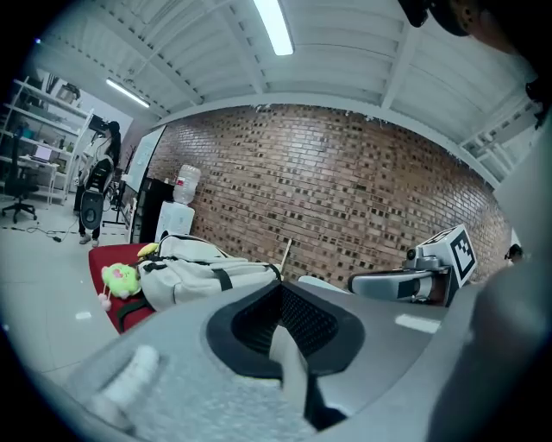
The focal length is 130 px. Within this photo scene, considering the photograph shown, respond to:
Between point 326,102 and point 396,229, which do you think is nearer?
point 396,229

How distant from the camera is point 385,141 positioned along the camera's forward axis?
1023mm

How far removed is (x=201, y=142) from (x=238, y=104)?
81.2 centimetres

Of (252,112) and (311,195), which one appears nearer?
(311,195)

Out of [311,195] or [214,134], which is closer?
[311,195]

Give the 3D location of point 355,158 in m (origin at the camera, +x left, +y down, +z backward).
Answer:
(-0.770, -0.578, -1.099)

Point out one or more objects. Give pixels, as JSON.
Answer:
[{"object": "backpack", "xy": [203, 264]}]

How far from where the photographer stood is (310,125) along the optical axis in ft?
4.08

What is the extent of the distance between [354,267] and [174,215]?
1832 millimetres

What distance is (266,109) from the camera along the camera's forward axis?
1419mm

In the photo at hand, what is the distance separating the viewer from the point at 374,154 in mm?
1049

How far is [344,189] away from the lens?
1.11 m

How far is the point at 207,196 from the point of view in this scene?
1.50 m

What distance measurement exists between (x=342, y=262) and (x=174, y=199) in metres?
1.86

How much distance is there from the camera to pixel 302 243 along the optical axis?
1167 mm

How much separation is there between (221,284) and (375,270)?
1.30 m

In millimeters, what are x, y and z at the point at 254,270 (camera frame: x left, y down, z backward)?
(59, 143, -331)

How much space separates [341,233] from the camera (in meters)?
1.08
